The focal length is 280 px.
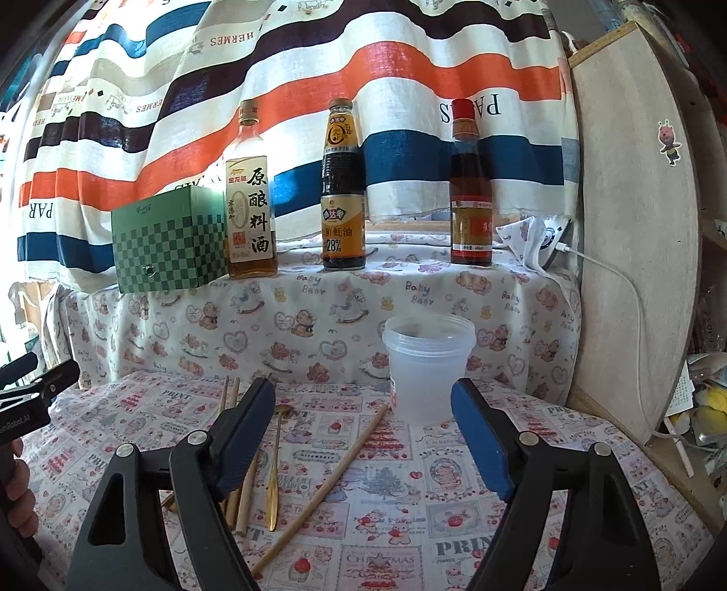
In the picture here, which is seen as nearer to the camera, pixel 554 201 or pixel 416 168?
pixel 416 168

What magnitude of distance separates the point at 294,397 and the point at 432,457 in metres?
0.185

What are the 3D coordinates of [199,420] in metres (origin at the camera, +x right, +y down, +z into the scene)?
(-0.192, 0.133, 0.266)

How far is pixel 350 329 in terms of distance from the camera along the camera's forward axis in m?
0.340

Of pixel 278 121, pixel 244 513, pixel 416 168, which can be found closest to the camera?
pixel 244 513

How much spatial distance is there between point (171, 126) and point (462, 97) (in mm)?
464

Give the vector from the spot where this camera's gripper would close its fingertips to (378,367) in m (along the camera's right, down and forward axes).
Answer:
(0.018, 0.041, 0.225)

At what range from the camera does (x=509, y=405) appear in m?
0.289

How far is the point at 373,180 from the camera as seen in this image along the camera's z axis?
1.016 ft

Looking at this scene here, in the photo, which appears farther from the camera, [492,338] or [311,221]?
[311,221]

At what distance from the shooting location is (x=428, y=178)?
0.318 m

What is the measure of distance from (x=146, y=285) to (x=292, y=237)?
23.5 cm

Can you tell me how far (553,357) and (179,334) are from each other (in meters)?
0.556

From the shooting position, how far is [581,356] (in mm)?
307

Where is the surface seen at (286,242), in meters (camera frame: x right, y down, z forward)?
(-0.120, -0.099, 0.414)

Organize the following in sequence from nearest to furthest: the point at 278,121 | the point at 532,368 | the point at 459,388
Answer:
the point at 459,388 → the point at 278,121 → the point at 532,368

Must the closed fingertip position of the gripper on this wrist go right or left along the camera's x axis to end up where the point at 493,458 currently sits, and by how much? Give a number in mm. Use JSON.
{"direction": "right", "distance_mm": 39}

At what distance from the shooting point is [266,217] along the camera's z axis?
1.081ft

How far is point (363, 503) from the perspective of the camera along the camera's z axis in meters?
0.176

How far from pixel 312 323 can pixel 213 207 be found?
21.6 centimetres

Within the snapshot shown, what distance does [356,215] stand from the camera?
1.124ft

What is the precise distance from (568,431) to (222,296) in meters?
0.452

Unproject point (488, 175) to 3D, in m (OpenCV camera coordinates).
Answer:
(0.174, -0.183, 0.331)

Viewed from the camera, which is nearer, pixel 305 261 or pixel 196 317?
pixel 196 317

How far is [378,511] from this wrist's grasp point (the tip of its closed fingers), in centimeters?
12.3

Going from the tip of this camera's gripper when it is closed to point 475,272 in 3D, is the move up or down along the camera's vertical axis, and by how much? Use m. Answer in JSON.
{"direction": "up", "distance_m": 0.079}

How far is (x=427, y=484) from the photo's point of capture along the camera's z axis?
0.191 meters
